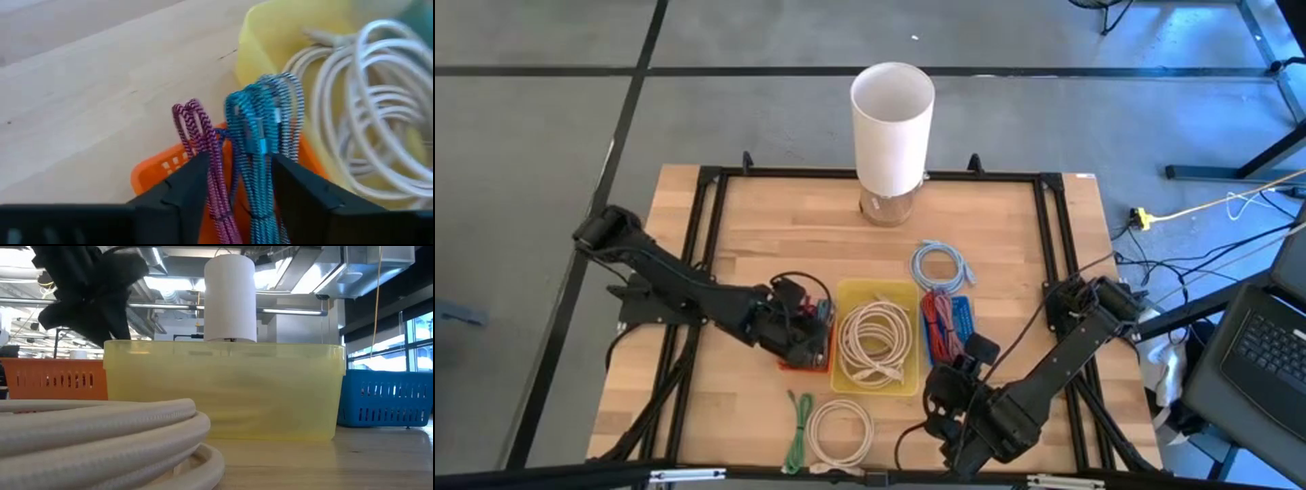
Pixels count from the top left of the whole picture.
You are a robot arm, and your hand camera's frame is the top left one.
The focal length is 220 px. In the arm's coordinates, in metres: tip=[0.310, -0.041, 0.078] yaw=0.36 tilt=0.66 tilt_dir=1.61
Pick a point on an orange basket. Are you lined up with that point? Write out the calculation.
Orange basket: pixel (162, 169)
Going straight down, the gripper lands at: (223, 167)
Offset right in the image ≈ -0.037 m
Offset up in the image ≈ -0.001 m
Image right, in the arm's axes = (cos(yaw), sin(yaw)) = (cos(0.36), sin(0.36)) = (0.936, 0.352)
Image up, in the arm's axes = (-sin(yaw), cos(yaw)) = (-0.352, 0.936)
Move = offset right * image right + offset up * image up = -0.037 * (0.936, 0.352) + (-0.001) * (-0.352, 0.936) = (-0.034, -0.014) m
New position = tip + move = (0.310, -0.041) + (-0.034, -0.014) = (0.276, -0.055) m
Length of the move = sqrt((-0.034)^2 + (-0.014)^2) = 0.037 m
Lined up (within 0.02 m)? 0.037 >= 0.02, so no
